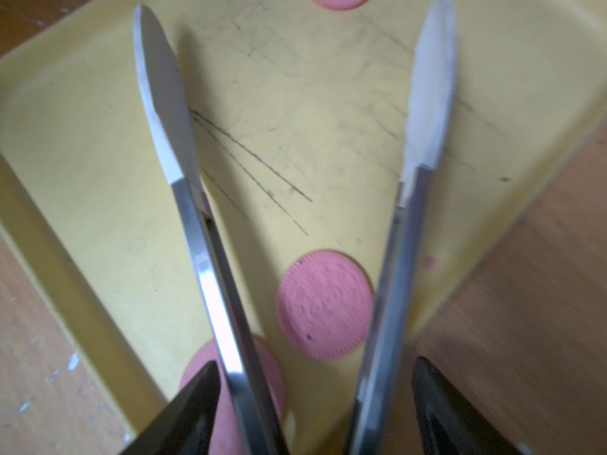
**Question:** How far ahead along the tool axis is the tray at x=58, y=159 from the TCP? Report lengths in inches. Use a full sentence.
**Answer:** Along the gripper's pointing direction, the tray at x=58, y=159 lies ahead of the fingertips by 2.5 inches.

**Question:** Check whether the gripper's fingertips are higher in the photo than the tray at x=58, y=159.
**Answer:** No.

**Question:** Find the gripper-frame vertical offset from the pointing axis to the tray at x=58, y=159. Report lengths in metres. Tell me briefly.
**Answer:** It's 0.059 metres up in the gripper's frame.

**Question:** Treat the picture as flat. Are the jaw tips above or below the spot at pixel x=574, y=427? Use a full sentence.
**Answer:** The jaw tips appear above the spot at pixel x=574, y=427 in the picture.

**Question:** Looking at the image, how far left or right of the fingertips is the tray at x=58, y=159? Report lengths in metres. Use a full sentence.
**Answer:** The left/right gap between the gripper fingers and the tray at x=58, y=159 measures 0.125 metres to the left.

